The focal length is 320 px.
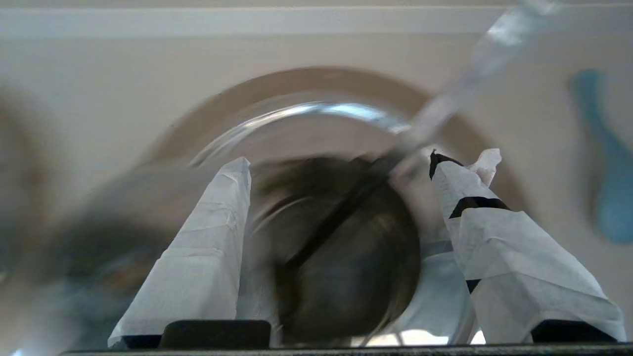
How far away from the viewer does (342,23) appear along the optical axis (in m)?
0.29

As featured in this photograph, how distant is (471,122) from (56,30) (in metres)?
0.38

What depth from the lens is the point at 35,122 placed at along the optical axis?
26.7cm

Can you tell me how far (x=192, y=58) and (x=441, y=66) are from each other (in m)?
0.23

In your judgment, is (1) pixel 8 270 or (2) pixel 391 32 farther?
(2) pixel 391 32

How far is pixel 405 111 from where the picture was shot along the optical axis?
10.43 inches

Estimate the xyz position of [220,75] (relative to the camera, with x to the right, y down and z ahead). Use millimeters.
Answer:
(-87, -91, 282)

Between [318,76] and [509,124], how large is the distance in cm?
16.9

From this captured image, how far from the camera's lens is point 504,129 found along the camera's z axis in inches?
10.57

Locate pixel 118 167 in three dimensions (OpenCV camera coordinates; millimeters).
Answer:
(-161, -9, 254)

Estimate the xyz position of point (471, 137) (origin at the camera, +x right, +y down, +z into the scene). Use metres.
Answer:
(0.127, -0.035, 0.265)

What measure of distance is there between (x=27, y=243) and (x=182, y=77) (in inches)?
6.85

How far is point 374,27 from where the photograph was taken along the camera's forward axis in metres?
0.29

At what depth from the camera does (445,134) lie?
10.37 inches

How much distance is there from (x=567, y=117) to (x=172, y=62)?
1.155 ft

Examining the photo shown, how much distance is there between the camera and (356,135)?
0.26m

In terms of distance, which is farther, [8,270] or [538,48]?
[538,48]

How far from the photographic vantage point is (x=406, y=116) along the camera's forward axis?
0.862ft

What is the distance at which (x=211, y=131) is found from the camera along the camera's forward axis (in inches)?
10.21

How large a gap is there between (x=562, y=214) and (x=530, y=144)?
0.200ft
